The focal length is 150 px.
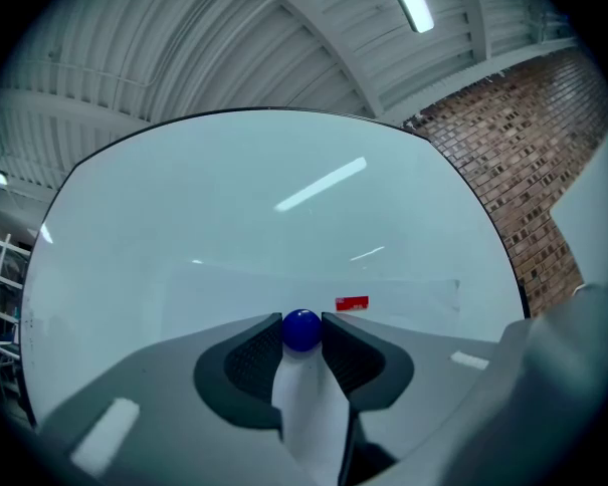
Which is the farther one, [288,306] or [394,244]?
[394,244]

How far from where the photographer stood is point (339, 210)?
0.168 metres

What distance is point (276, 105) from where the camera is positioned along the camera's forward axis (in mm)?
1089

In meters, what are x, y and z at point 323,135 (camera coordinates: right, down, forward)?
(0.036, -0.199, 0.243)

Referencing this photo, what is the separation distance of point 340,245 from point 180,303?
154mm

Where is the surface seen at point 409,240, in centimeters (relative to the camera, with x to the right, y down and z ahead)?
(13.2, -0.3, 16.9)

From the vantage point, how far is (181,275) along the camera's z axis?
11.0 centimetres

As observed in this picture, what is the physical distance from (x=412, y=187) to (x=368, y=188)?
10.5 cm

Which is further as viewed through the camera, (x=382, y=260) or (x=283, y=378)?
(x=382, y=260)

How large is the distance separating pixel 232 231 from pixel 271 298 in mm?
72

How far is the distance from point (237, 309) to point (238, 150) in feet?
0.690

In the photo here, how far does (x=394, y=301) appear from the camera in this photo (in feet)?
0.431

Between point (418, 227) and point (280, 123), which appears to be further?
point (280, 123)

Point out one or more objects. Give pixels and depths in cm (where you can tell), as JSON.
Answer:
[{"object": "red magnet", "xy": [353, 302]}, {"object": "round blue magnet", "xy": [301, 328], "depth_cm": 9.3}]

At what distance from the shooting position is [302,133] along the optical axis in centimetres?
23.5

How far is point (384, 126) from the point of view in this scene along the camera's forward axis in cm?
33.2

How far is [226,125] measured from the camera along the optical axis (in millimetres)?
219

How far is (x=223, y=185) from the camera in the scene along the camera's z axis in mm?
157
